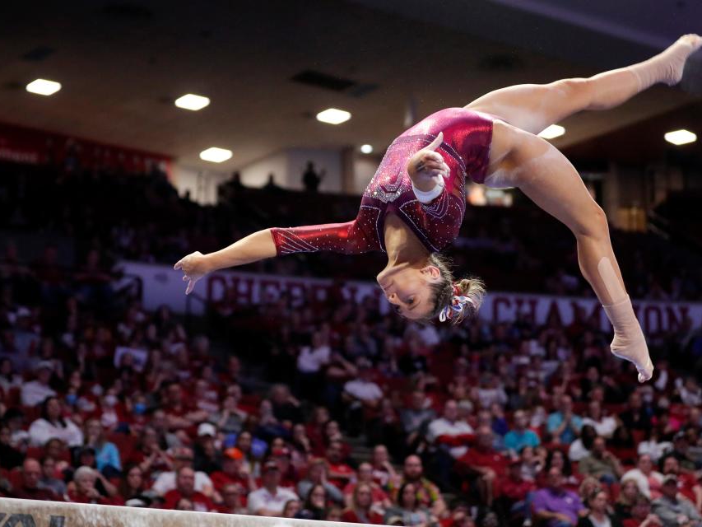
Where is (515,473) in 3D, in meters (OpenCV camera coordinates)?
(1.42, 1.81, 7.81)

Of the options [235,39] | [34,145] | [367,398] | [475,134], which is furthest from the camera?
[34,145]

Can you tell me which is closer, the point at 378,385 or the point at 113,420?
the point at 113,420

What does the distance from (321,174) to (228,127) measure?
2145 mm

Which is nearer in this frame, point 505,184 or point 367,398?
point 505,184

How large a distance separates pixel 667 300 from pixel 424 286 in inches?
424

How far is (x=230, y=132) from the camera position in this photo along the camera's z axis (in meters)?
15.4

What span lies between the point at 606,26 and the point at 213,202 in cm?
1171

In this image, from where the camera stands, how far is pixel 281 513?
6897mm

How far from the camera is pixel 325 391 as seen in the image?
921 cm

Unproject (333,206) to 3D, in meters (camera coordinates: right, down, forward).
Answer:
(-0.29, -0.96, 15.13)

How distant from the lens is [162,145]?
16.4m

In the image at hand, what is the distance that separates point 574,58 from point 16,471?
5271 millimetres

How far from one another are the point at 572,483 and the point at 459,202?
504 centimetres

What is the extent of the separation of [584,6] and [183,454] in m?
4.62

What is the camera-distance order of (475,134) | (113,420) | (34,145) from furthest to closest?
(34,145)
(113,420)
(475,134)

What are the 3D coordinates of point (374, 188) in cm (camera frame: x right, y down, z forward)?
(10, -30, 363)

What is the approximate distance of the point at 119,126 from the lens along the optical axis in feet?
49.6

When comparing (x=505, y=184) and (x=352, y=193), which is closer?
(x=505, y=184)

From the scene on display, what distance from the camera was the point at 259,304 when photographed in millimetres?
11051

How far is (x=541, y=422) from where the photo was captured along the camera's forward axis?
8.93 m

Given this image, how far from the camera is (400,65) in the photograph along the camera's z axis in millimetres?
8518

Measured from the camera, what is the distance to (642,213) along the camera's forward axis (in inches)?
705
